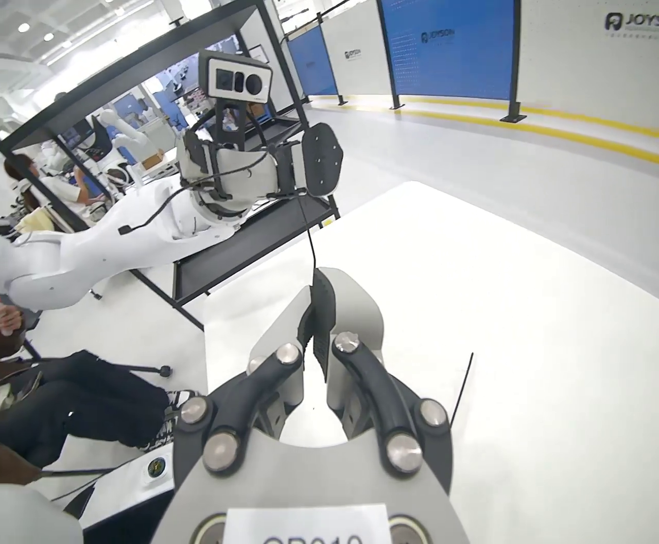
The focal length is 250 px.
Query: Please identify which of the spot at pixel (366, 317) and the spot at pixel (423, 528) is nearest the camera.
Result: the spot at pixel (423, 528)
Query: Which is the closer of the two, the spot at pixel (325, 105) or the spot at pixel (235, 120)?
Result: the spot at pixel (235, 120)
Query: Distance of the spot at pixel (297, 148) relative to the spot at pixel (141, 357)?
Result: approx. 164.9 centimeters
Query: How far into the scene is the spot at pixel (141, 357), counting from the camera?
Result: approx. 140.5 centimeters
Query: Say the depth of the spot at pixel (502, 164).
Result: approx. 136.4 centimeters
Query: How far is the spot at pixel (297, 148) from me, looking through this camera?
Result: approx. 22.2 centimeters
